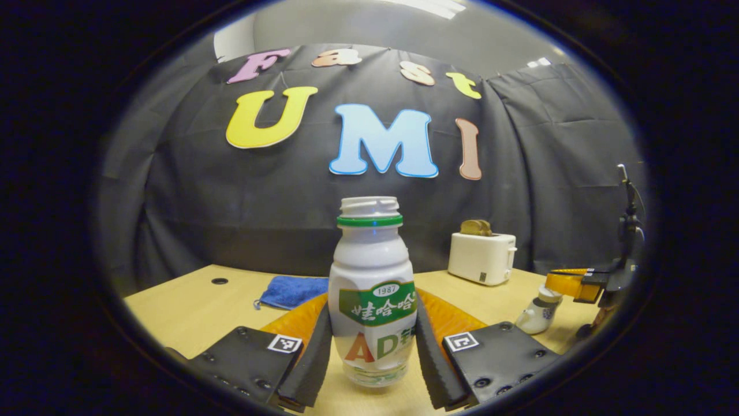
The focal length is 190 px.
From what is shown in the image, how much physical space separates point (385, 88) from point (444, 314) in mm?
820

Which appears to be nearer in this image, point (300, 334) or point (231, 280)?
point (300, 334)

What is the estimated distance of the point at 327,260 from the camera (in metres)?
0.56

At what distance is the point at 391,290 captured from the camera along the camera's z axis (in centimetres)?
8.8

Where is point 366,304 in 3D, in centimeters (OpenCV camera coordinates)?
(-0.1, 5.5, 8.5)

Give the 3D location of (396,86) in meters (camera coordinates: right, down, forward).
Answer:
(0.114, -0.597, 0.606)

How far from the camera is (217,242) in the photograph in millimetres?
495

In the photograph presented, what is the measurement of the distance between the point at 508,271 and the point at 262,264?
2.602ft

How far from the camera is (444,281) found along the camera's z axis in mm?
527

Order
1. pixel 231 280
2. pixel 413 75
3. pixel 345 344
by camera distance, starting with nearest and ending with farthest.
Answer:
pixel 345 344
pixel 231 280
pixel 413 75

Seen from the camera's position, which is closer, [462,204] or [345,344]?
[345,344]

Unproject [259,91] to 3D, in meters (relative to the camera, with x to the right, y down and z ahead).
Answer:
(-0.466, -0.578, 0.516)

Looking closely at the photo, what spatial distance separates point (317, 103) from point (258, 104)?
0.809 feet

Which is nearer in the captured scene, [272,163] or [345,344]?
[345,344]

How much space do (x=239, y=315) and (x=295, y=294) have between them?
15.3 cm

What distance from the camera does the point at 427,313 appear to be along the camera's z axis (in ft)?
0.32

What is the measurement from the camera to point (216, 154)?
1.591 feet

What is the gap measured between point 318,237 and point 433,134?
590 mm

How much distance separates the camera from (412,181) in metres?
0.59

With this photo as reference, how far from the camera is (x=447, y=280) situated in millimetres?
537

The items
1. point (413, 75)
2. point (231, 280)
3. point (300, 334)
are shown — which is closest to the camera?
point (300, 334)

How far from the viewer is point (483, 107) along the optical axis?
2.297 feet

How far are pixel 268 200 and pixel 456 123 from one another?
811mm
